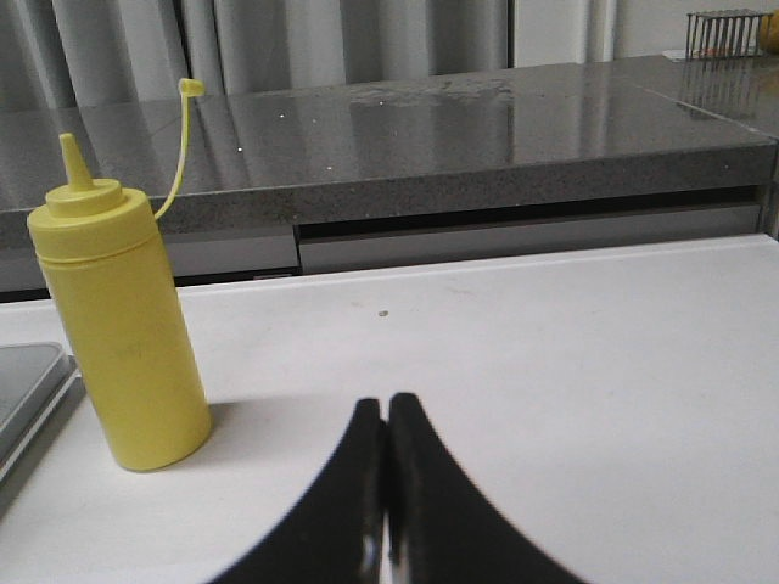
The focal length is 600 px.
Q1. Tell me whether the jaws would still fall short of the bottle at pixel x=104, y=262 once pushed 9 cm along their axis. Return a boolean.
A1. true

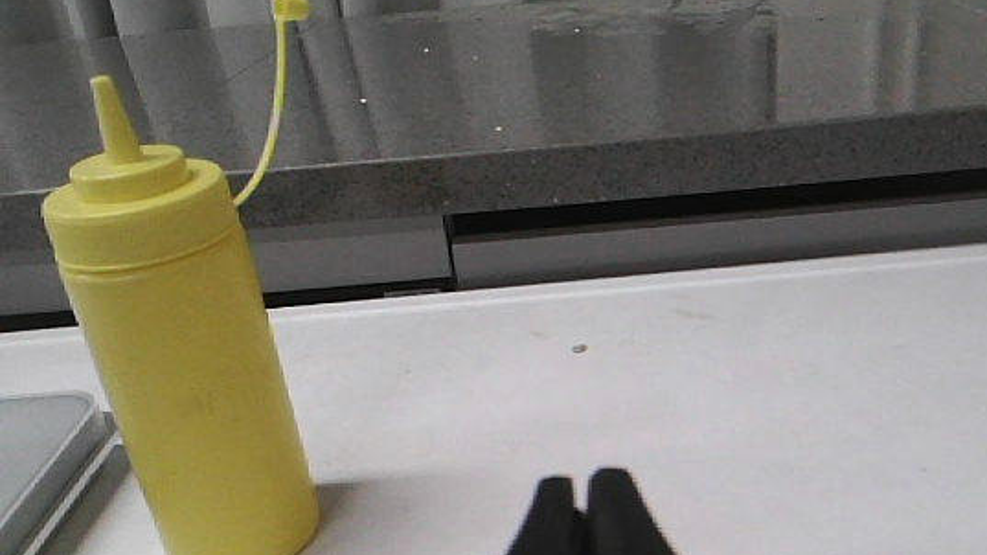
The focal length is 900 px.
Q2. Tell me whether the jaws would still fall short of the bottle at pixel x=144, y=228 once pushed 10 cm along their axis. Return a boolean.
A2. true

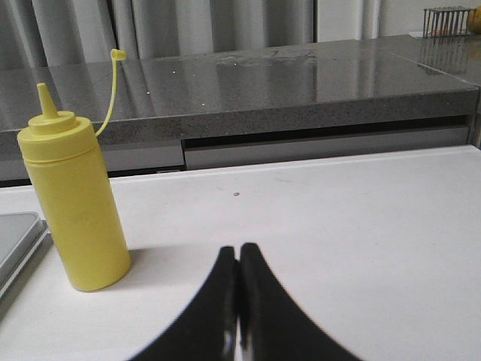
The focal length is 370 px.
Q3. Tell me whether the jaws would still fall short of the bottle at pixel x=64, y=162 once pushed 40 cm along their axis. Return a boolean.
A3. false

